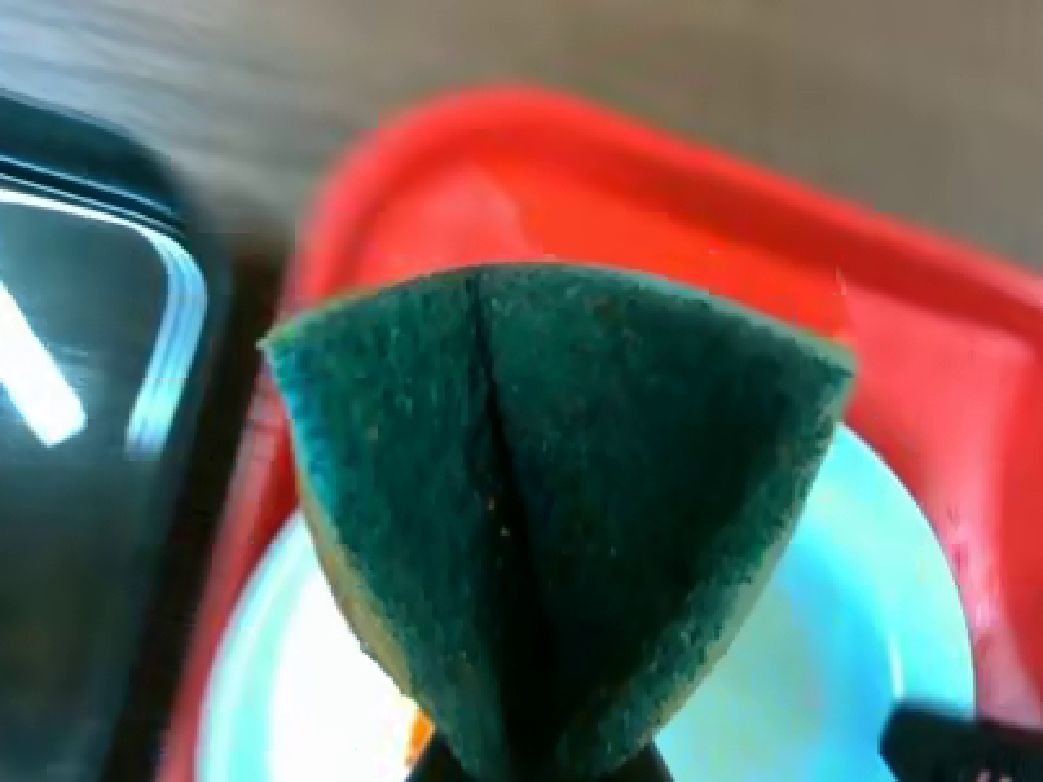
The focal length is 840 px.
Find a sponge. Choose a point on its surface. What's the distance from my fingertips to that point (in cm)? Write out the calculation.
Where the fingertips would meet: pixel (538, 729), depth ≈ 9.5 cm
Sponge: pixel (562, 420), depth ≈ 7.8 cm
Forward = object depth - fingertip depth = 7.8 - 9.5 = -1.7 cm
Right of the fingertips ≈ 0.2 cm
Down from the fingertips ≈ -3.5 cm
Distance = √(forward² + right² + down²) = √((-1.7)² + 0.2² + (-3.5)²) = 3.9 cm
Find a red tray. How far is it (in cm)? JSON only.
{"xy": [1028, 387], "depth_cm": 24.1}
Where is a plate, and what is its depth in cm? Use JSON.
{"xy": [850, 646], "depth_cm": 22.6}
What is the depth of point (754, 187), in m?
0.206
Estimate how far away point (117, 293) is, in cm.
18.5
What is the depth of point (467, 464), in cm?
7.6
